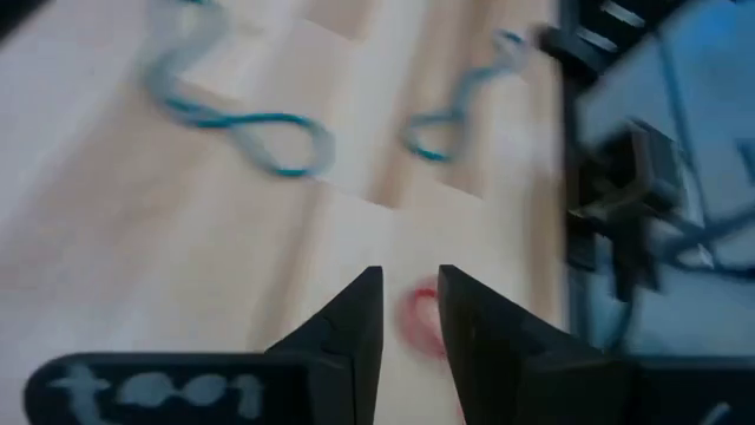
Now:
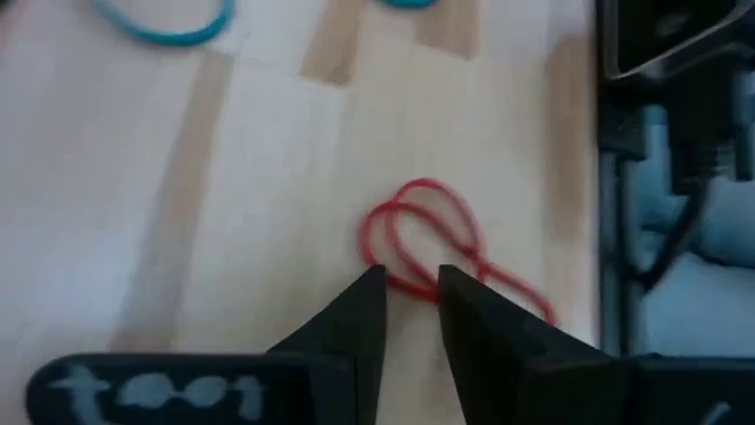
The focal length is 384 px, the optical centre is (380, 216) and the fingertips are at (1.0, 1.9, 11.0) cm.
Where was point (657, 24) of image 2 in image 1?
[594, 181]
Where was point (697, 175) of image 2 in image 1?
[630, 288]
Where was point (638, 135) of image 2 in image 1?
[591, 252]
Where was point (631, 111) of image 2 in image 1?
[587, 237]
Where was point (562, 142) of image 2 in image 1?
[538, 254]
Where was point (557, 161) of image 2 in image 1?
[534, 266]
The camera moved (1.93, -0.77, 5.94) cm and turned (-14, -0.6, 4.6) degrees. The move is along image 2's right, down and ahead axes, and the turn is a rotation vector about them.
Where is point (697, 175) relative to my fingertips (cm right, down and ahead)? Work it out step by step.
In image 1: (630, 288)
Lens distortion: small
With the camera's turn undone = (630, 288) rotated by (14, 0.6, -4.6) degrees = (635, 173)
Parallax in x = 635 - 697 = -62 px
Pixels from centre = 635 - 380 = 255 px
Depth = (focal length * move right - pixels from centre * move ahead) / parallax = (384 * 1.93 - 255 * 5.94) / (-62) = (741.12 - 1514.7) / (-62) = -773.58 / (-62) = 12.5 cm
Right of the camera: about 10.5 cm
Down from the camera: about -1.3 cm
Offset = (right, down, depth) - fingertips = (10.5, -1.3, 12.5) - (1.0, 1.9, 11.0) = (9.5, -3.2, 1.5) cm
Between the fingers? no
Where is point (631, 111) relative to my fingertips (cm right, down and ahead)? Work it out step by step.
In image 1: (587, 237)
Lens distortion: small
With the camera's turn undone = (587, 237) rotated by (14, 0.6, -4.6) degrees = (594, 125)
Parallax in x = 594 - 631 = -37 px
Pixels from centre = 594 - 380 = 214 px
Depth = (focal length * move right - pixels from centre * move ahead) / parallax = (384 * 1.93 - 214 * 5.94) / (-37) = (741.12 - 1271.16) / (-37) = -530.04 / (-37) = 14.3 cm
Right of the camera: about 9.5 cm
Down from the camera: about -4.0 cm
Offset = (right, down, depth) - fingertips = (9.5, -4.0, 14.3) - (1.0, 1.9, 11.0) = (8.5, -5.9, 3.3) cm
Between the fingers? no
